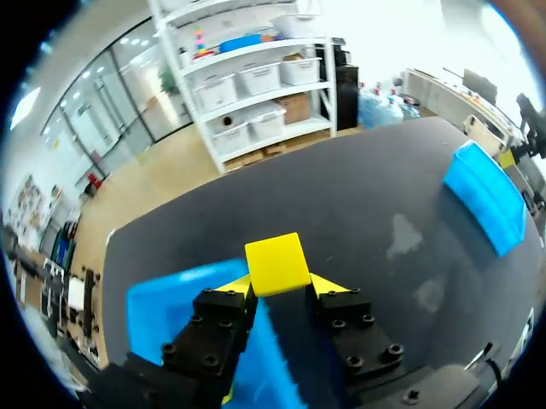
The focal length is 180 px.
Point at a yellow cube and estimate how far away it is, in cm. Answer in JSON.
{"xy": [275, 259], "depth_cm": 9.9}
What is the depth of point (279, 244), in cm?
10.4
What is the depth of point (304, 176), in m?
0.309
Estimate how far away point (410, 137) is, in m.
0.350
